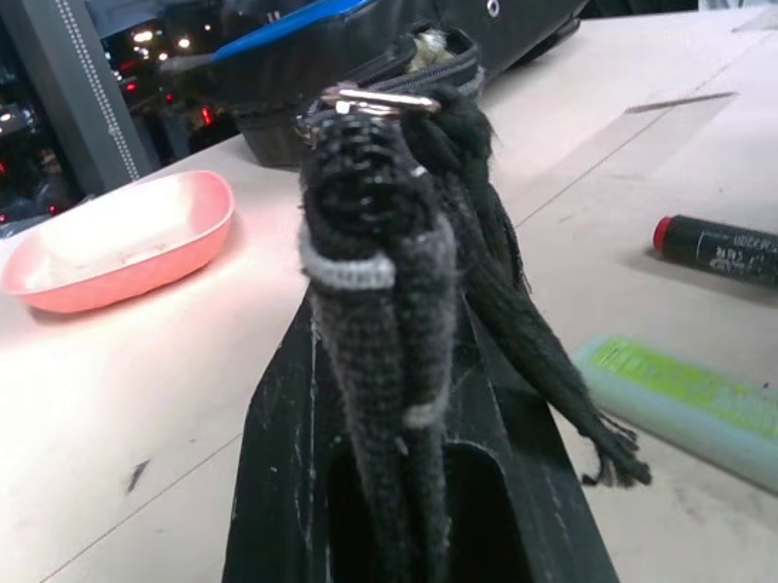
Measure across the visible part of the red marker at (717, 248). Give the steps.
Physical size ≈ 2.0 cm
Endpoints: (712, 273), (723, 224)
Size in the image = √((723 − 712)² + (273 − 224)²) = 50 px
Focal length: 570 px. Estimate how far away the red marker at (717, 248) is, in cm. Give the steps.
Depth = focal length × physical size / size in the image = 570 × 2.0 / 50 = 22.8 cm
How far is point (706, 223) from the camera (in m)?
0.23
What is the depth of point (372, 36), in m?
0.39
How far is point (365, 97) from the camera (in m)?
0.07
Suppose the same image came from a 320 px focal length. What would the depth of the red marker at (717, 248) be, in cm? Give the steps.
Depth = focal length × physical size / size in the image = 320 × 2.0 / 50 = 12.8 cm
